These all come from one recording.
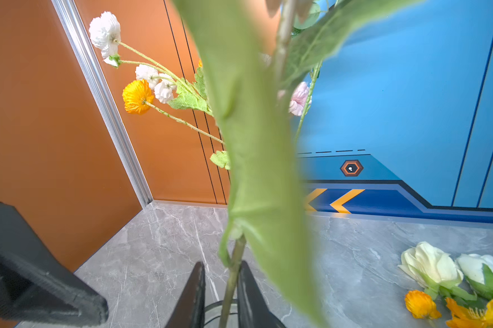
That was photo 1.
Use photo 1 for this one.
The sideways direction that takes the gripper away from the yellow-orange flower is right.
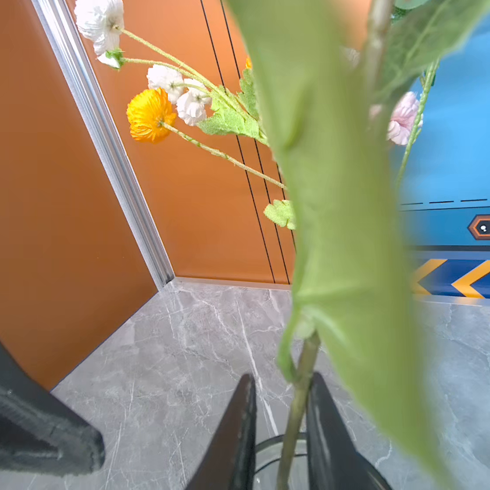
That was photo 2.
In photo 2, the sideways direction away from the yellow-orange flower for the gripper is right.
